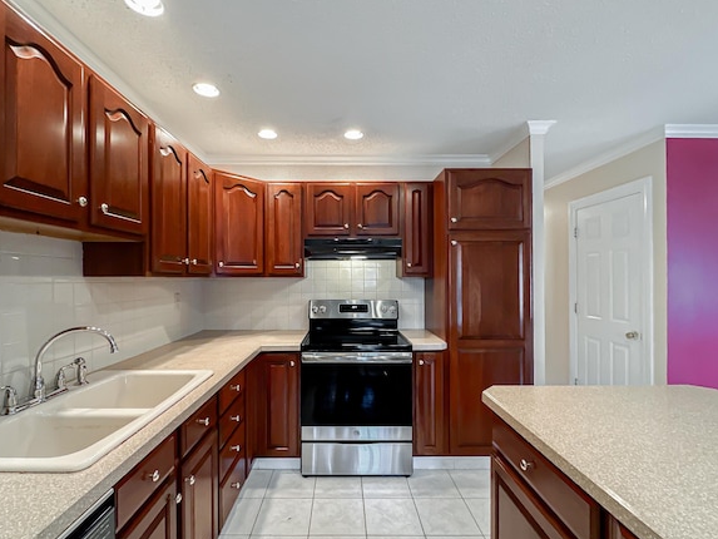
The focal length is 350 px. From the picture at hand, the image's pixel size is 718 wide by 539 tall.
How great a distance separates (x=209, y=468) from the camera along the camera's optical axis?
5.10 feet

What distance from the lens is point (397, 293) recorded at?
3118 mm

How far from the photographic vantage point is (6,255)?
4.06 feet

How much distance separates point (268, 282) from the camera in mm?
3081

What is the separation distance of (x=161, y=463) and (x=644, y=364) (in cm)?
321

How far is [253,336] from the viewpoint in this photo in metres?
2.76

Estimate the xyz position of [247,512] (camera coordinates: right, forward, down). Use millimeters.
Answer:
(-655, 2009, 1415)

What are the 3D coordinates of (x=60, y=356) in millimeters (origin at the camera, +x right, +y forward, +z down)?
(-1294, 1458, 377)

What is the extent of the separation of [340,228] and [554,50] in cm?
168

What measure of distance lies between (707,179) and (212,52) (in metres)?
3.24

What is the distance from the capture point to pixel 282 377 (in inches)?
95.9

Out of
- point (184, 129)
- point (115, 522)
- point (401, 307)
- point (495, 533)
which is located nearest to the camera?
point (115, 522)

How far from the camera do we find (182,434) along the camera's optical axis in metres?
1.26

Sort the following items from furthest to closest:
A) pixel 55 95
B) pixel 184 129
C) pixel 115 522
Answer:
pixel 184 129 → pixel 55 95 → pixel 115 522

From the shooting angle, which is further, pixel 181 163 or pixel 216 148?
pixel 216 148

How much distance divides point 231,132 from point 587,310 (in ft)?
11.4

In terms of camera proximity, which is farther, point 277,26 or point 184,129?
point 184,129

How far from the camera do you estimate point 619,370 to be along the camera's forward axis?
3007 millimetres

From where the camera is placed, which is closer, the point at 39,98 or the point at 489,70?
the point at 39,98

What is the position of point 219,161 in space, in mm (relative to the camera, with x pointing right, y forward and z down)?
(-1209, 2998, -937)

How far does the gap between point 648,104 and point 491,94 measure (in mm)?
1006

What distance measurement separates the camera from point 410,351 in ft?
7.98

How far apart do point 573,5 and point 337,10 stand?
2.96 feet
